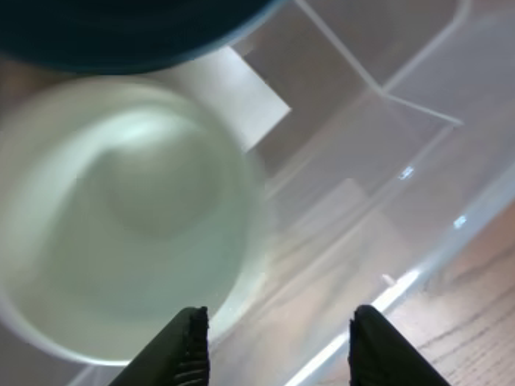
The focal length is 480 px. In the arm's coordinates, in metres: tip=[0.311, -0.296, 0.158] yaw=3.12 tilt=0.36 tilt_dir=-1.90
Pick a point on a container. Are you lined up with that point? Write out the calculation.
Container: pixel (489, 12)
Spot straight below the gripper: (231, 189)
Offset right in the image ≈ 0.140 m
Offset up in the image ≈ 0.097 m
Image right, in the arm's axes = (cos(yaw), sin(yaw)) = (cos(3.12), sin(3.12)) = (-1.000, 0.022)
Image up, in the arm's axes = (-sin(yaw), cos(yaw)) = (-0.022, -1.000)
Move = offset right × image right + offset up × image up = 0.140 × (-1.000, 0.022) + 0.097 × (-0.022, -1.000) = (-0.142, -0.094) m
New position = tip + move = (0.311, -0.296) + (-0.142, -0.094) = (0.169, -0.390) m
Distance to move = √((-0.142)² + (-0.094)²) = 0.170 m
Lined up (within 0.02 m)? 0.170 ≥ 0.02, so no
